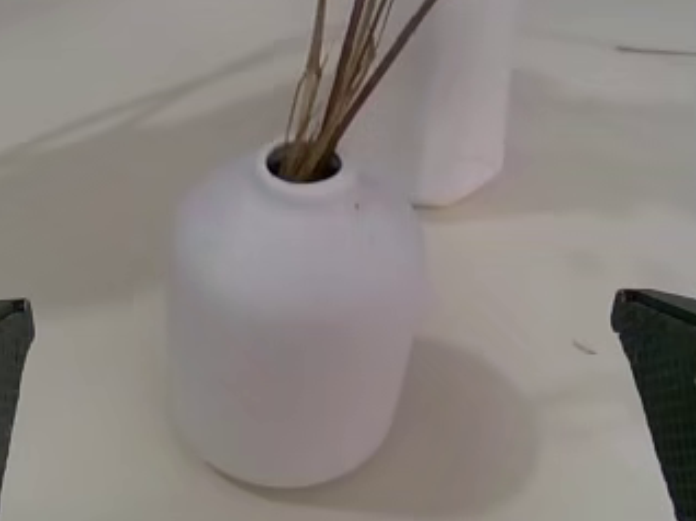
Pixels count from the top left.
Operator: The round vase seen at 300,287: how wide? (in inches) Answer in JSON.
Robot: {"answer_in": 2.6}
